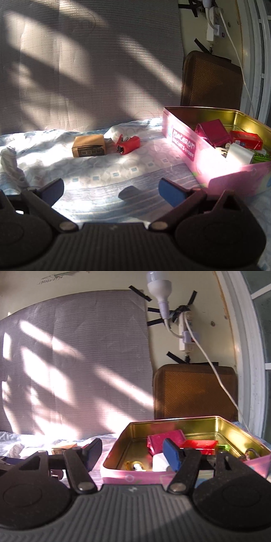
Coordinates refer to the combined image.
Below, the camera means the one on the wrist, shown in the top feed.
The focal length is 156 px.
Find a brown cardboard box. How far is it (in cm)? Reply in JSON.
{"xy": [88, 145], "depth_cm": 29.8}
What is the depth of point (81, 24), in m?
0.291
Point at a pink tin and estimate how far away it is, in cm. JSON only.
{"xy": [183, 144], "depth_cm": 27.8}
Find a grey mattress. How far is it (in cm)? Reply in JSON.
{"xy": [68, 67], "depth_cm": 33.9}
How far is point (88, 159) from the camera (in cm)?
29.1
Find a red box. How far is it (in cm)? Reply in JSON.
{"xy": [246, 140], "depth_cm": 25.7}
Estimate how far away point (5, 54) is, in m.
0.278
